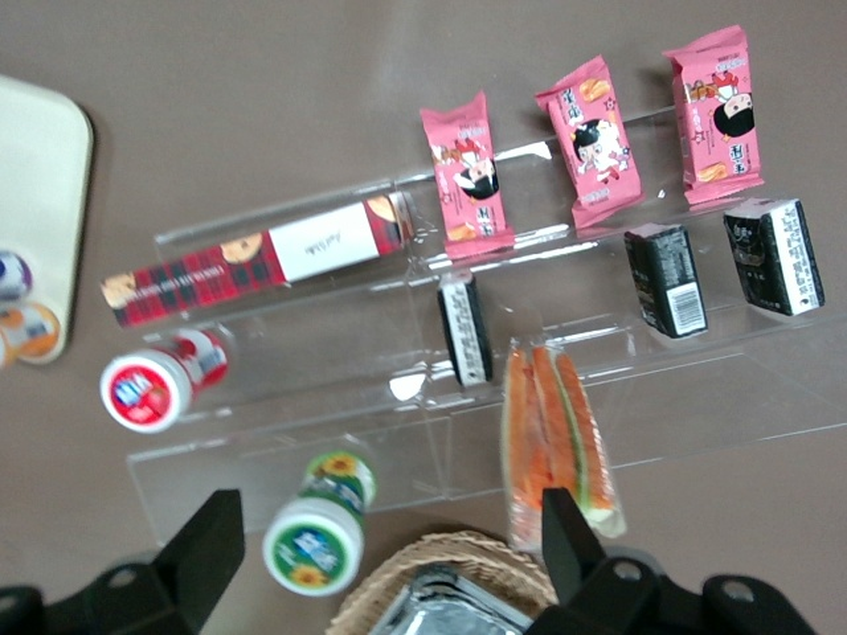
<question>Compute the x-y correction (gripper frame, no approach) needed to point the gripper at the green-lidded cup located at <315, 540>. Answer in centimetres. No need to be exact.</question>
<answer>6 centimetres to the left; 9 centimetres down</answer>
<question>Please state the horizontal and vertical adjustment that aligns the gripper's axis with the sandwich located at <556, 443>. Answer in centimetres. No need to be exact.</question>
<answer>8 centimetres to the right; 3 centimetres down</answer>
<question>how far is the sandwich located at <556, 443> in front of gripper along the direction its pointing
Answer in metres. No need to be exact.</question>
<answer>0.12 metres</answer>
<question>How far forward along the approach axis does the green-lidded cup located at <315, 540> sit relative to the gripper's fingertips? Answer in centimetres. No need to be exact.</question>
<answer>12 centimetres</answer>
